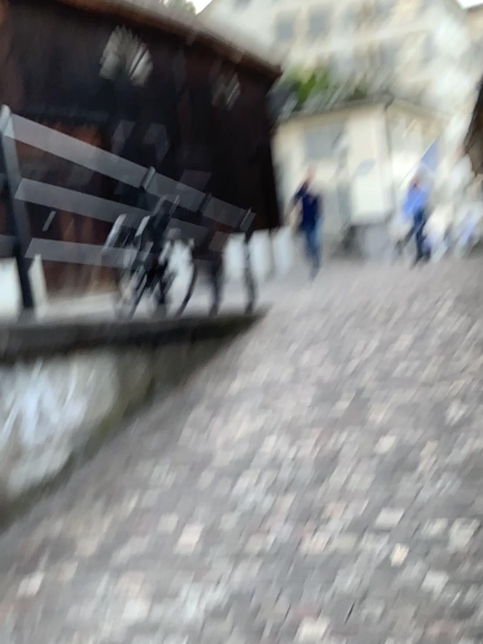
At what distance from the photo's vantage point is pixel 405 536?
125 inches

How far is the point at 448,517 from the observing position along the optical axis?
331 cm

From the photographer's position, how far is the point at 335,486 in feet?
12.6

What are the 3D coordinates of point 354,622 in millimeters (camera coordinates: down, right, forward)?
(963, 361, 2593)

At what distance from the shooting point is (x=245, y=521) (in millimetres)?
3550

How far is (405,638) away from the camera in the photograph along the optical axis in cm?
246

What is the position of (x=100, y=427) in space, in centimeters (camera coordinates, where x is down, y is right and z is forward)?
(62, -82, 488)

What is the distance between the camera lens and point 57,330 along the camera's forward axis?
431 cm

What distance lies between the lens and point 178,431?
4.91 m

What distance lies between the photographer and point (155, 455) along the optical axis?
15.0ft

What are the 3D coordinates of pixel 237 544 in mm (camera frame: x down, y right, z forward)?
(902, -18, 3319)

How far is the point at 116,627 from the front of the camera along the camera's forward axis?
2.77 m
